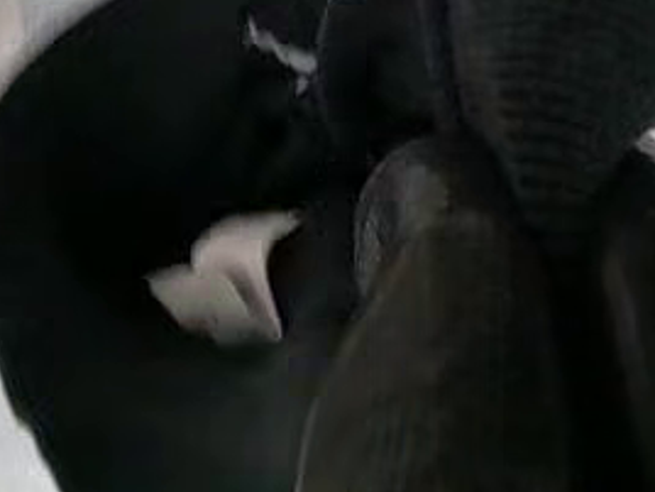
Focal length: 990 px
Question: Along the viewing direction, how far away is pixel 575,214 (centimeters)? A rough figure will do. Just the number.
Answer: 7

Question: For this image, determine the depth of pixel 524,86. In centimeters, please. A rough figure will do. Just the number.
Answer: 7

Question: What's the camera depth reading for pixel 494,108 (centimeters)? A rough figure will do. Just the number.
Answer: 7

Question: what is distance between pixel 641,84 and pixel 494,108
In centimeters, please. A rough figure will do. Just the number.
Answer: 1

